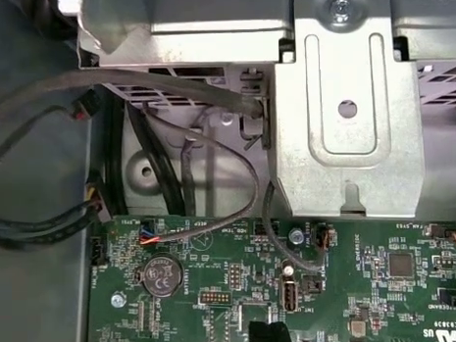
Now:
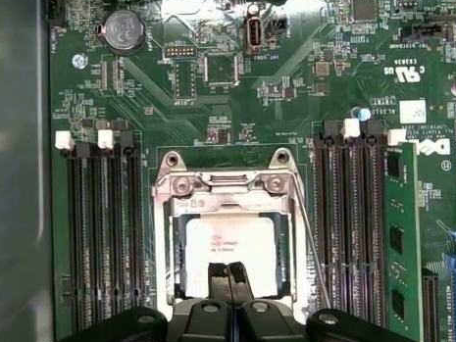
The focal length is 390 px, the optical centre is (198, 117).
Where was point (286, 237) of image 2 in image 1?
out of view
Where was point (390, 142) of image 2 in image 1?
out of view
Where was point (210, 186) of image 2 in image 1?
out of view
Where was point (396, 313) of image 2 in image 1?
out of view
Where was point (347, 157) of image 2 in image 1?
out of view
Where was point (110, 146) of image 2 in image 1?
out of view
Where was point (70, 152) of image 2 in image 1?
out of view
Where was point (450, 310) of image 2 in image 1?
out of view
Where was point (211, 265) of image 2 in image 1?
out of view
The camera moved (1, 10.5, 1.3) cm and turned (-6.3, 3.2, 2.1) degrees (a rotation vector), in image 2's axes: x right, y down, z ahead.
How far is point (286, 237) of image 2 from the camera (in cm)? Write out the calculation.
Match in image 1: out of view, so can't triangulate
Depth ≈ 19.3 cm
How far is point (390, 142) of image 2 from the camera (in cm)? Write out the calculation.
Match in image 1: out of view, so can't triangulate
Depth ≈ 17.7 cm
